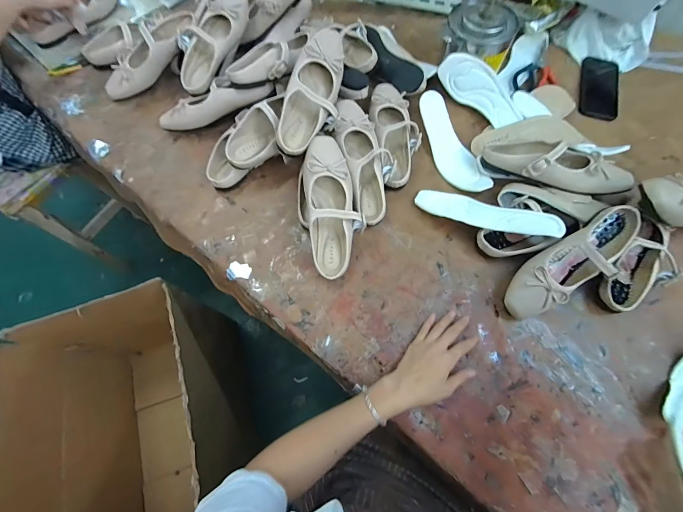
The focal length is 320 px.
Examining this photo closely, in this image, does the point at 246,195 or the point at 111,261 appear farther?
the point at 111,261

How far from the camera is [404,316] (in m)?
0.534

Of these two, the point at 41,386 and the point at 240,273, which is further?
the point at 41,386

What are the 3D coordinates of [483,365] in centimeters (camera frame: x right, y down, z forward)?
(22.5, 17.4, 50.3)

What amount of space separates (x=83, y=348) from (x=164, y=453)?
0.435 m

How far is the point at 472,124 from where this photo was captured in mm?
678

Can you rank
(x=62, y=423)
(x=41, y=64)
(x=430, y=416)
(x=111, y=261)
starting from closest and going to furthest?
1. (x=430, y=416)
2. (x=41, y=64)
3. (x=62, y=423)
4. (x=111, y=261)

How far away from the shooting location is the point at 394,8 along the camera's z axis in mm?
813

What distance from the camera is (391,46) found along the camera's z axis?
27.94 inches

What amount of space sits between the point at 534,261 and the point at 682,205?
22.9cm

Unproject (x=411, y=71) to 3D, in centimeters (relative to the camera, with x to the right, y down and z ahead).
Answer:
(14.6, -38.3, 66.0)

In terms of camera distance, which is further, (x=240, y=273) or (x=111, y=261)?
(x=111, y=261)

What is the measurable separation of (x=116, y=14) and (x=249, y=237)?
71.9 cm

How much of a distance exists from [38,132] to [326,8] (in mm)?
809

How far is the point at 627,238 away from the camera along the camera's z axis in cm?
51.5

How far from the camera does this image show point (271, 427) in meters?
1.087

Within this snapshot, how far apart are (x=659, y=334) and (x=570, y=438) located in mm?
235

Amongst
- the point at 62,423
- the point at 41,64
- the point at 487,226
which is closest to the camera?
the point at 487,226

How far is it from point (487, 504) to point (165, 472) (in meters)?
1.049

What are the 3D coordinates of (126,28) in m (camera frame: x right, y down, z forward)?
(-0.483, -0.513, 0.714)

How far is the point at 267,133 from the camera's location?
23.71 inches

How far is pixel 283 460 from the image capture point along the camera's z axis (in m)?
0.386

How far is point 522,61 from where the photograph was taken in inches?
28.51
